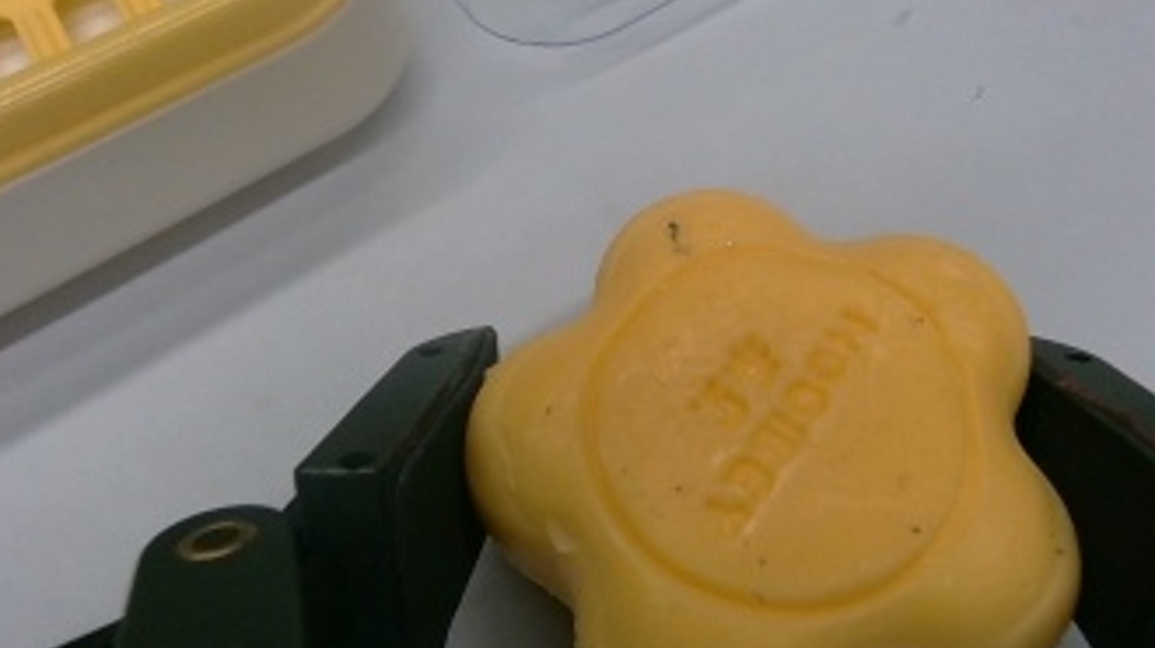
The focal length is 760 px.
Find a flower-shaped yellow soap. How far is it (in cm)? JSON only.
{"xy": [757, 485], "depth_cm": 6.6}
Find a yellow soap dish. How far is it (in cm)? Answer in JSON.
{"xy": [166, 47], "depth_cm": 10.2}
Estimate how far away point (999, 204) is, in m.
0.127
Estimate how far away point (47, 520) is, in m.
0.111
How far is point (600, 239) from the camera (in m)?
0.127
